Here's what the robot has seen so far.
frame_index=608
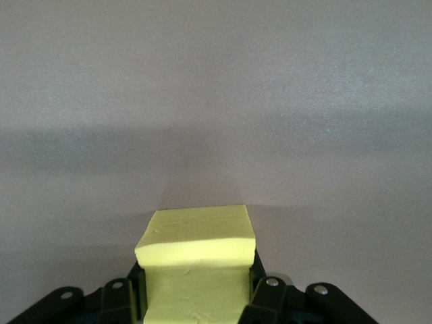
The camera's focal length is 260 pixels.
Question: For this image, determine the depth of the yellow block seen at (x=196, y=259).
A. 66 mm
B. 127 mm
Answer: B. 127 mm

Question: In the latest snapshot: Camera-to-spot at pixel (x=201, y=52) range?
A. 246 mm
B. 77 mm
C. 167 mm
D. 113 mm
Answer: C. 167 mm

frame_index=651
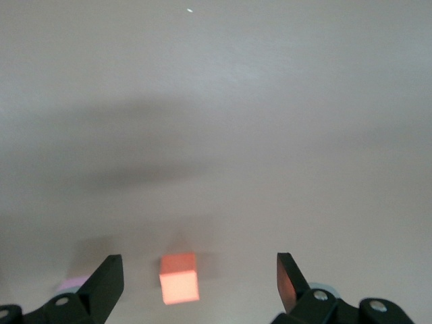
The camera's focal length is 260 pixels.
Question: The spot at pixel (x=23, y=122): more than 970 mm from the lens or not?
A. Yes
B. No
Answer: B. No

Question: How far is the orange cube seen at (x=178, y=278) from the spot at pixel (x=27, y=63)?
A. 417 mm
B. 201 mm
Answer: A. 417 mm

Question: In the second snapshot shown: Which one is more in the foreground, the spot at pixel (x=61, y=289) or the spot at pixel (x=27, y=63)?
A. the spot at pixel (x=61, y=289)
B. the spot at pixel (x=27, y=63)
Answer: B. the spot at pixel (x=27, y=63)

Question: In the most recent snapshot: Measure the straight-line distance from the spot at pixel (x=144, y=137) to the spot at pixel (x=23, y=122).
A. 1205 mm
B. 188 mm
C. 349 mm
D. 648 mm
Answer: B. 188 mm

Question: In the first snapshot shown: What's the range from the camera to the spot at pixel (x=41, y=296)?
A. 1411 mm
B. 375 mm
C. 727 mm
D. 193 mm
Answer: D. 193 mm

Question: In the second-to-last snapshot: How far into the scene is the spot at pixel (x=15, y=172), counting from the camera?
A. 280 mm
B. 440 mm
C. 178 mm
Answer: C. 178 mm

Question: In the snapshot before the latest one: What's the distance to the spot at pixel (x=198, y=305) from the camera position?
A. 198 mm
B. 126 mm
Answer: B. 126 mm

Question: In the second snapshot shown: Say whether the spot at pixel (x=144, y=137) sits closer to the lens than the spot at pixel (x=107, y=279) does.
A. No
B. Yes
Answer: A. No

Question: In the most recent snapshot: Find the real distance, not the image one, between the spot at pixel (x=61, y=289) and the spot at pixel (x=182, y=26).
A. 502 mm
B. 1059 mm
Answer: A. 502 mm

